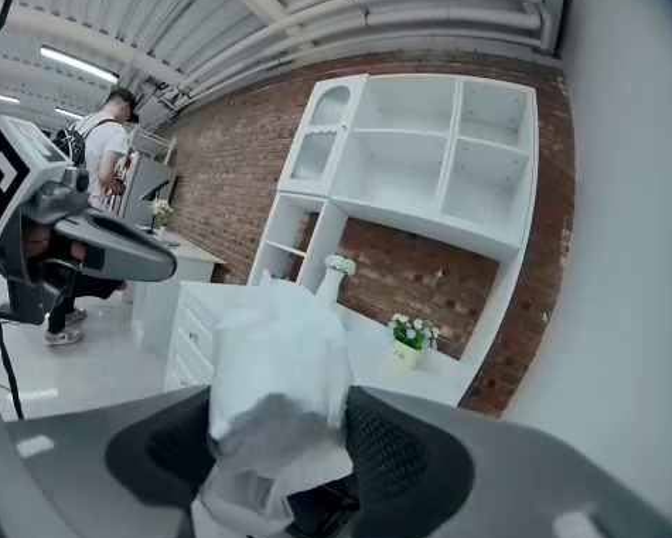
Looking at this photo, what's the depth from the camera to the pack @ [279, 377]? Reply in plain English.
In this image, the depth of the pack @ [279, 377] is roughly 2.6 inches.

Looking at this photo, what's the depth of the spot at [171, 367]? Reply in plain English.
In this image, the depth of the spot at [171, 367] is roughly 26.3 inches.

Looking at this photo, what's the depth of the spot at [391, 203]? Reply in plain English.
In this image, the depth of the spot at [391, 203] is roughly 39.7 inches.

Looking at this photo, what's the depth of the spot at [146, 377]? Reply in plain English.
In this image, the depth of the spot at [146, 377] is roughly 33.3 inches.

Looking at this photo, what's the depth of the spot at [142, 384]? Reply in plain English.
In this image, the depth of the spot at [142, 384] is roughly 30.9 inches.

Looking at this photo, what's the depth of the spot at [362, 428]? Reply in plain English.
In this image, the depth of the spot at [362, 428] is roughly 2.9 inches.

